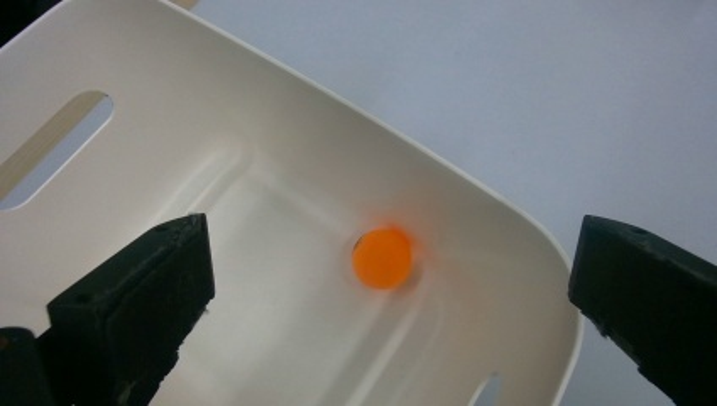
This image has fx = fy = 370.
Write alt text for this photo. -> A small round orange object sits in a white plastic bin beneath an open black gripper.
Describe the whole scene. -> A white plastic bin with rounded corners and slot-shaped handle openings rests on a pale surface. A bright orange round object lies inside it, casting an orange glow on the bin's wall. Two dark gripper jaws are visible at the left and right edges of the view.
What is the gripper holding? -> Nothing; its jaws are open.
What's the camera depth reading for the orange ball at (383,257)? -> 0.251m
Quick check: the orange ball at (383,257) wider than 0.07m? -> no
